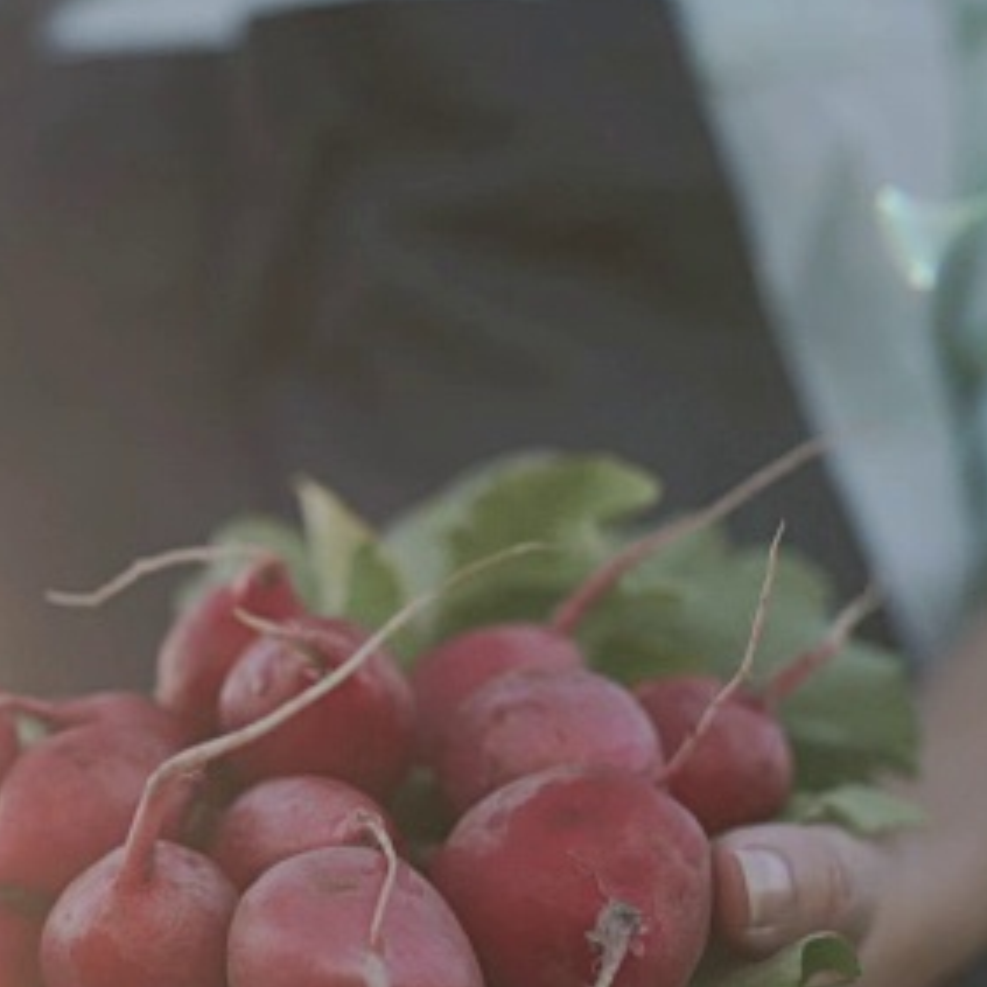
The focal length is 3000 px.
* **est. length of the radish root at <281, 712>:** 9.1 centimeters.
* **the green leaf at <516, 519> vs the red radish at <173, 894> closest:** The red radish.
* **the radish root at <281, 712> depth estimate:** 50.5 centimeters.
